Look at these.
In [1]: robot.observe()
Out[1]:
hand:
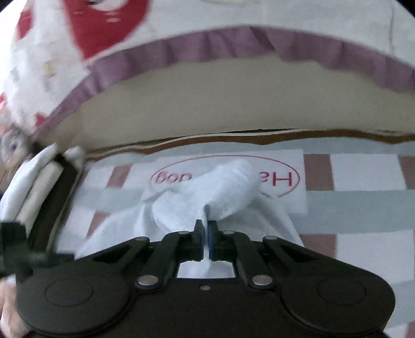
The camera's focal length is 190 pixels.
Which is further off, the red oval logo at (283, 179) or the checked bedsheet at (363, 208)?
red oval logo
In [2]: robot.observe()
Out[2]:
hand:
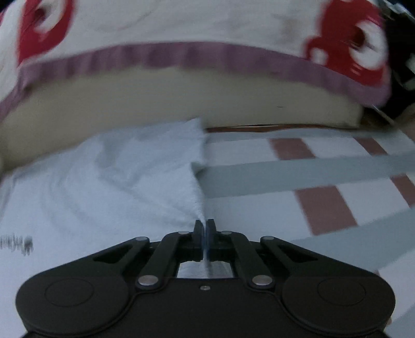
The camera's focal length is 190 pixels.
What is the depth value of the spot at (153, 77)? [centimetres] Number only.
29.9
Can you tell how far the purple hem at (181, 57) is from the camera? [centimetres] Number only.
26.6
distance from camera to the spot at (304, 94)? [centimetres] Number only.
31.6
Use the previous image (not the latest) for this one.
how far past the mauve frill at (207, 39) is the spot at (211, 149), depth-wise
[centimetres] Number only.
10.7
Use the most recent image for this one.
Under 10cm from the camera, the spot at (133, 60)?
Nope
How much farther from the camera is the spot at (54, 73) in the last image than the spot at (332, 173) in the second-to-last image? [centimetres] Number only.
3.3
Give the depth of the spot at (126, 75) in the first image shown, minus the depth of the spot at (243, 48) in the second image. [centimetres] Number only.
4.5
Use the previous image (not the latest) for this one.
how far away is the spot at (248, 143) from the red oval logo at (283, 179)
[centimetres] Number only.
9.0
